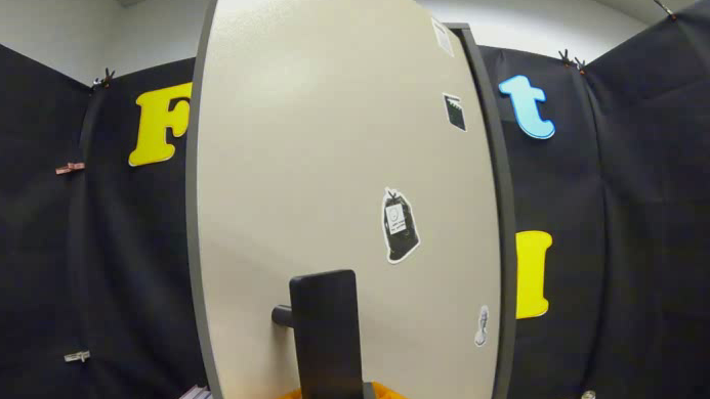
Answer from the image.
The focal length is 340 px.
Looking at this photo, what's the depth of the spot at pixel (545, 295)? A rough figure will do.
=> About 33 in.
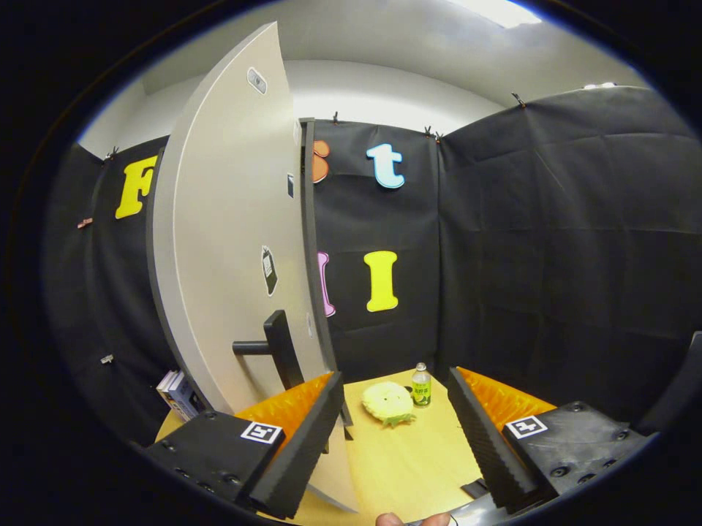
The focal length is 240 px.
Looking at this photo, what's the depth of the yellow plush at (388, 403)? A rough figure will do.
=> About 23 in.
